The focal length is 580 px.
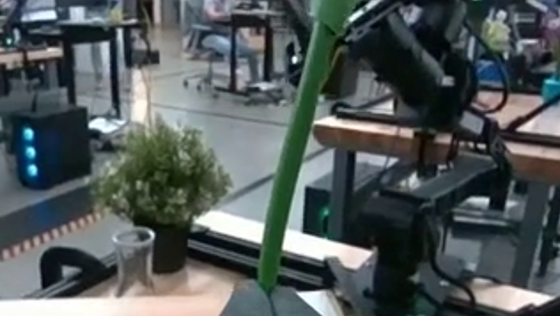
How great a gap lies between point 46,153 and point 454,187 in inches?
130.63

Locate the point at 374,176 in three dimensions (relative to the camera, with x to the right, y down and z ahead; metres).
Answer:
(0.344, 0.073, 2.175)

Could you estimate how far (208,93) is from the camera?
607.9cm

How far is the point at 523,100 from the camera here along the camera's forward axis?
2.20 metres

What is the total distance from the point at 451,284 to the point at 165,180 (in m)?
0.40

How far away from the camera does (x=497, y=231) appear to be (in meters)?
2.70

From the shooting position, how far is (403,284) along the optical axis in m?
0.73

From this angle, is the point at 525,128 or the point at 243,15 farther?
the point at 243,15

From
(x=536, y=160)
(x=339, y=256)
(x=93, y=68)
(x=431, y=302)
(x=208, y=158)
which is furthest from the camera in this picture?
(x=93, y=68)

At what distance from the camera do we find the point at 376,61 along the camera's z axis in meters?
0.63

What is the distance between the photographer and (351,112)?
1965 millimetres

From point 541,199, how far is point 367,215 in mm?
1064

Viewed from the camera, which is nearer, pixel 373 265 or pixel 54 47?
pixel 373 265

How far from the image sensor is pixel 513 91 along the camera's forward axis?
2.35 metres

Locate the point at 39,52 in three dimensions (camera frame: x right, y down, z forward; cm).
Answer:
(-162.5, -71.5, 381.5)

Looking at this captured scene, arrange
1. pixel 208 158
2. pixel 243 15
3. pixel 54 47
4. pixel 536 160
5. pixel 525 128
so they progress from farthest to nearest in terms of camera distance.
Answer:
pixel 243 15 > pixel 54 47 > pixel 525 128 > pixel 536 160 > pixel 208 158

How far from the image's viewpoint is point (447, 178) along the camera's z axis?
824mm

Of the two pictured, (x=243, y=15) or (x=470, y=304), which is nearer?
(x=470, y=304)

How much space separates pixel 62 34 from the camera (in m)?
4.13

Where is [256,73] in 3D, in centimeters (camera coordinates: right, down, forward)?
(-26.5, -86.5, 610.1)

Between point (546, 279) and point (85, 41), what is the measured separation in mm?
3471

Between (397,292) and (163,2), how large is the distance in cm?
526.4

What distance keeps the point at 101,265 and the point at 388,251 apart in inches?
15.51
